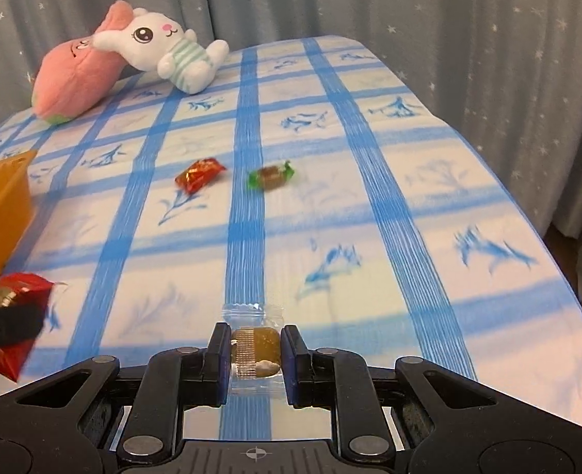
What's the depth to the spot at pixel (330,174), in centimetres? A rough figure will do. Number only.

35

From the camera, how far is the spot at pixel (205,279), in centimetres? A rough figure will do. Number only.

27

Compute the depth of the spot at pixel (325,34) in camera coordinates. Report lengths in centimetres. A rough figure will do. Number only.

77

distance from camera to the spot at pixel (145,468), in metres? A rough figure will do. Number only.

0.05

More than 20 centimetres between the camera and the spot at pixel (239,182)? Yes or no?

Yes

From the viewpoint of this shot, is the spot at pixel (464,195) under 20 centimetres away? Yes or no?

No

